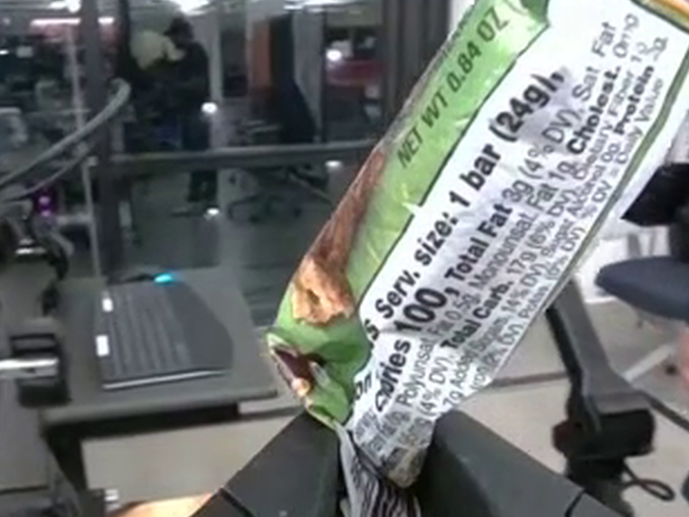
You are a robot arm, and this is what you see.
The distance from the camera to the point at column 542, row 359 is 3.32 m.
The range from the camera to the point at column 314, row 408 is 0.10 m.
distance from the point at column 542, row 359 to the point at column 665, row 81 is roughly 3.38 m
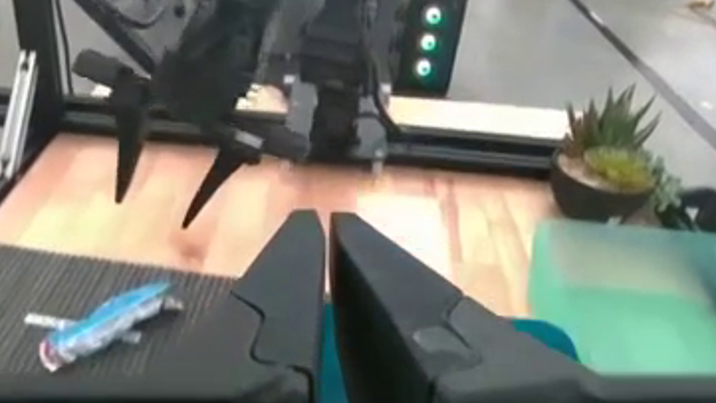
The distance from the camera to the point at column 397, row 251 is 0.09 m.
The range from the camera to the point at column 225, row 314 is 0.07 m.
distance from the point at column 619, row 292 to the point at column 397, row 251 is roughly 0.61 m
